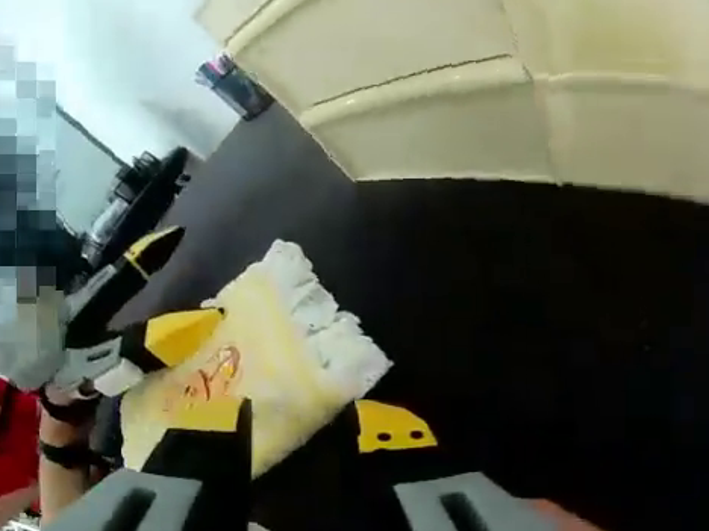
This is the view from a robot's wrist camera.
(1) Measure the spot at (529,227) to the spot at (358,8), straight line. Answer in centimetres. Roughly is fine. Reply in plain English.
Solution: The real-world distance between the spot at (529,227) and the spot at (358,8) is approximately 11 centimetres.
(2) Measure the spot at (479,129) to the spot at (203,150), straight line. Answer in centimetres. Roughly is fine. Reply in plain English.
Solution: The real-world distance between the spot at (479,129) and the spot at (203,150) is approximately 114 centimetres.
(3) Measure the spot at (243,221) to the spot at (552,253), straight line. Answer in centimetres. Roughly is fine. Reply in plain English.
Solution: The real-world distance between the spot at (243,221) and the spot at (552,253) is approximately 25 centimetres.
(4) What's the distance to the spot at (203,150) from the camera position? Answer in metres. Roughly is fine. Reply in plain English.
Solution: The z-distance from the camera to the spot at (203,150) is 1.02 metres.
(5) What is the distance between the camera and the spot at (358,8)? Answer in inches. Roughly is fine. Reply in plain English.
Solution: The spot at (358,8) is at a depth of 4 inches.
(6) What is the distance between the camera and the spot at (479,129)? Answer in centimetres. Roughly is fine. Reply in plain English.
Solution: The range from the camera to the spot at (479,129) is 12 centimetres.
